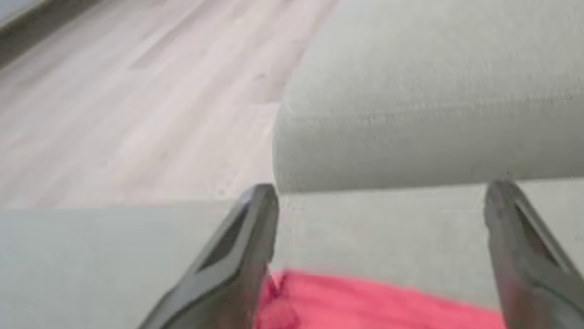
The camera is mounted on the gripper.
sensor-to-surface at <99, 115> distance: 1.61 m
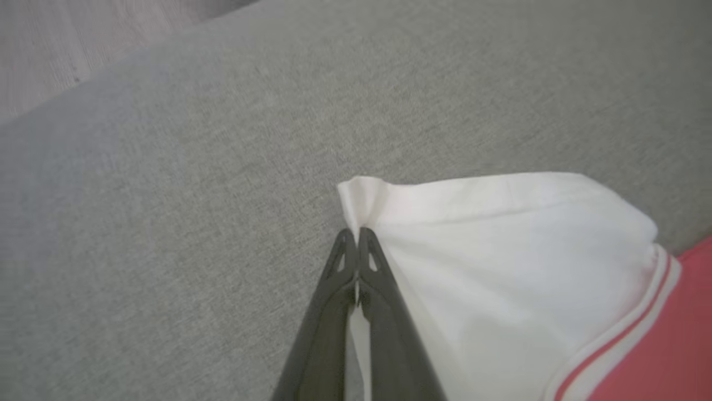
sensor-to-surface at <265, 176> distance: 0.13 m
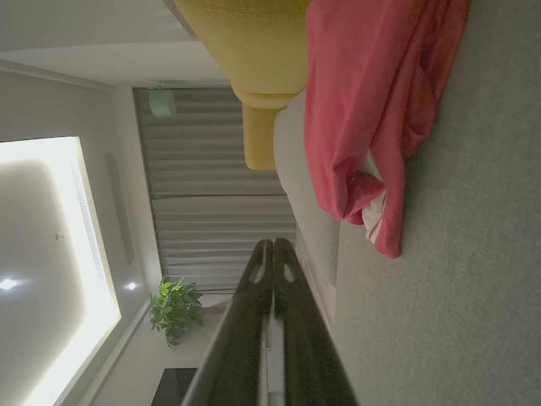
sensor-to-surface at <396, 189> distance: 0.20 m
